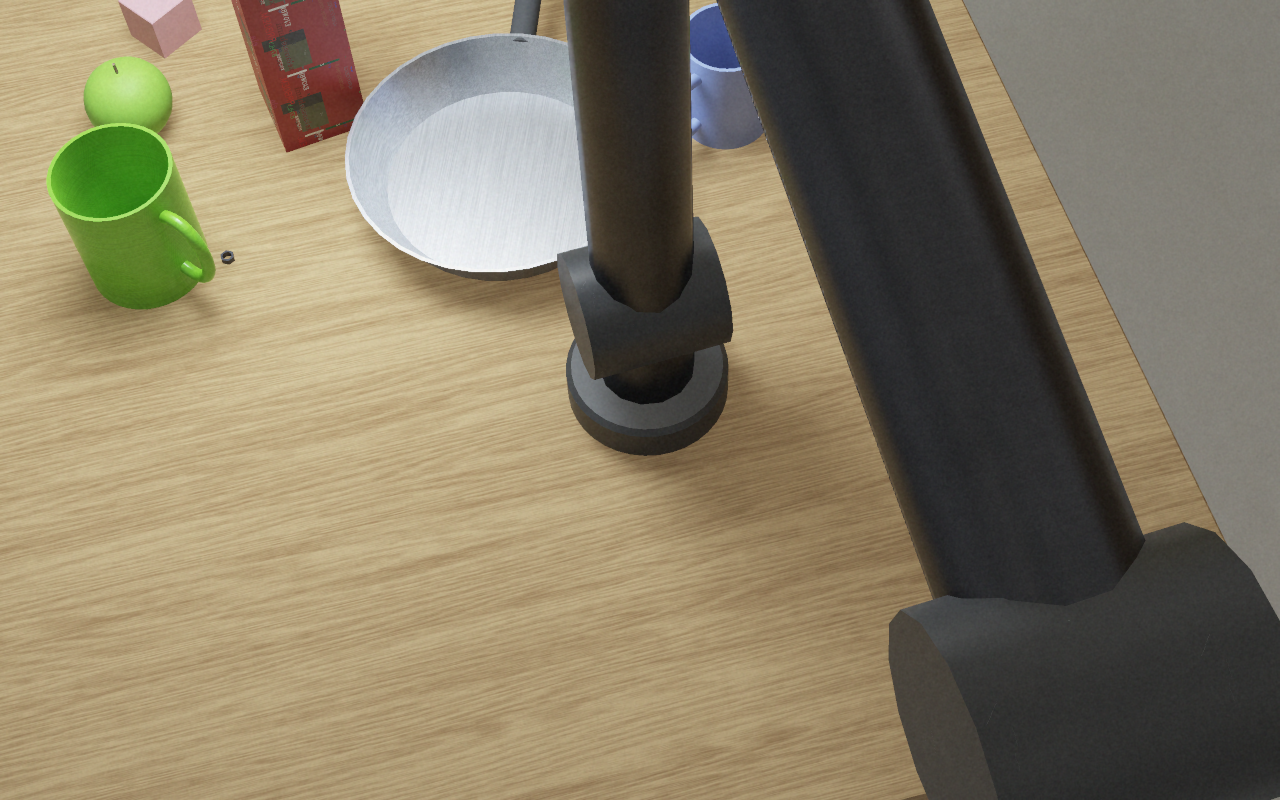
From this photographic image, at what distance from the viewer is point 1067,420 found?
54.3cm

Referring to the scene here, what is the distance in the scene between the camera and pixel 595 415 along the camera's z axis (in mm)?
1243

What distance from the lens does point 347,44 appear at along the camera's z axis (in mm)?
1351

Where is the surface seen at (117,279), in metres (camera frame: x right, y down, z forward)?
(-0.393, -0.091, 1.310)

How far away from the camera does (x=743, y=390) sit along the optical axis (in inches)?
50.79

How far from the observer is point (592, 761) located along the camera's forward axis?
114.4 centimetres

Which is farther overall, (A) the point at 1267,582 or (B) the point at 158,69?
(A) the point at 1267,582

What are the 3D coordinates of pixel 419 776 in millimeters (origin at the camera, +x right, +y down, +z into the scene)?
(-145, 247, 1142)

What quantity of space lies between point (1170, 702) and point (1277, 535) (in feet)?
6.131

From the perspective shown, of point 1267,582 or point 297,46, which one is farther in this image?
point 1267,582

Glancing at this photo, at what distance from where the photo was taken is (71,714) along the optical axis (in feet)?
3.842

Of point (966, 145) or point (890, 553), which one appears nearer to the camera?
point (966, 145)

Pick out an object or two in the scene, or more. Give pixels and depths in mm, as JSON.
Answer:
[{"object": "pan", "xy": [474, 155], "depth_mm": 1408}, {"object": "block", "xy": [161, 23], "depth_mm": 1450}]

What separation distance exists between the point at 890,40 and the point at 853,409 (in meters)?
0.719

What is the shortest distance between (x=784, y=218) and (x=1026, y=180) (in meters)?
0.197

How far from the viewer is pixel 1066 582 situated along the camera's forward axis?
52.3cm

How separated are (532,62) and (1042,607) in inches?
38.99

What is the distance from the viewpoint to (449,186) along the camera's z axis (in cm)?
139.3
